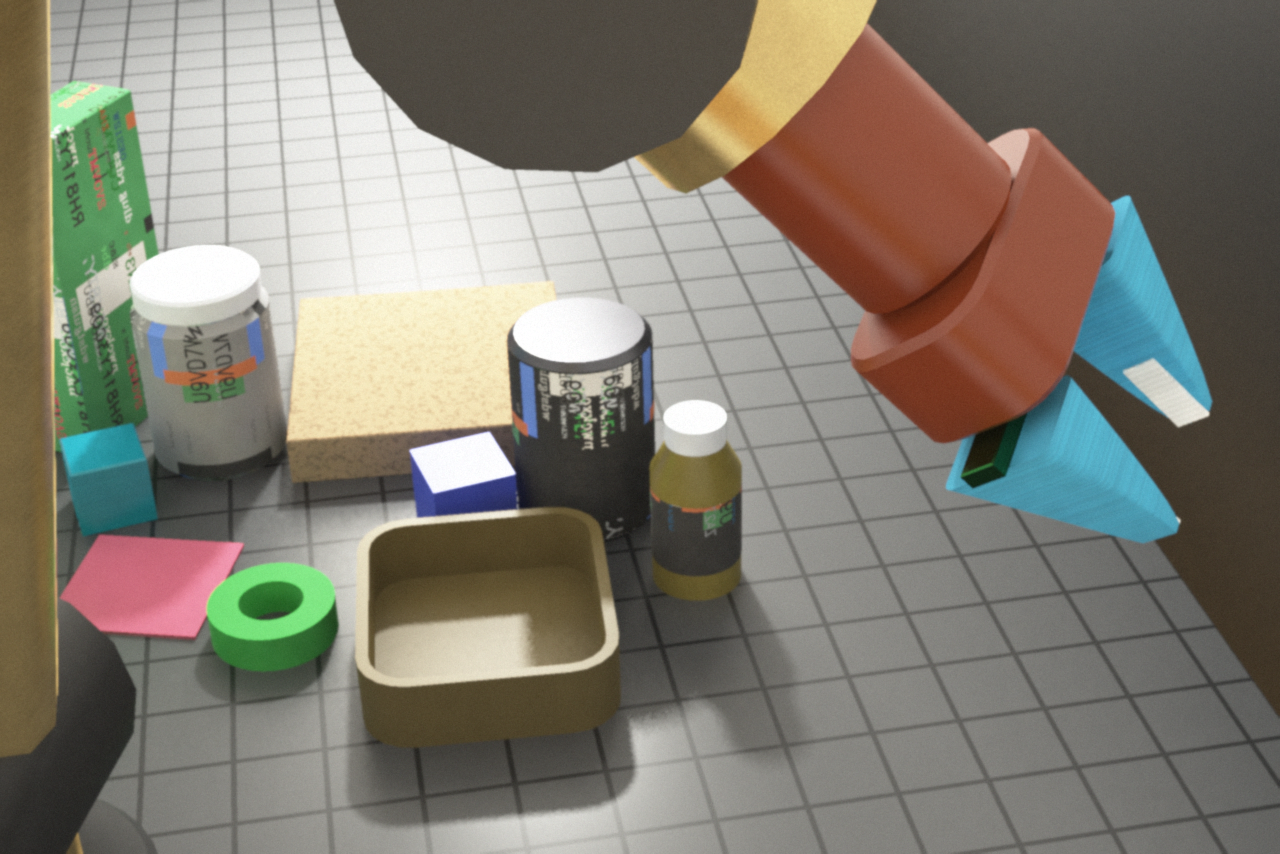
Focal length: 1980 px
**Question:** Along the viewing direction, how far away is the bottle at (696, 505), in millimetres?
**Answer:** 956 mm

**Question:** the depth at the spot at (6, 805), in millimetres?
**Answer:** 689 mm

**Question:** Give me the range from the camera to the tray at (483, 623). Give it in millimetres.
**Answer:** 970 mm

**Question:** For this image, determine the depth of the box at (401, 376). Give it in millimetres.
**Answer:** 1126 mm

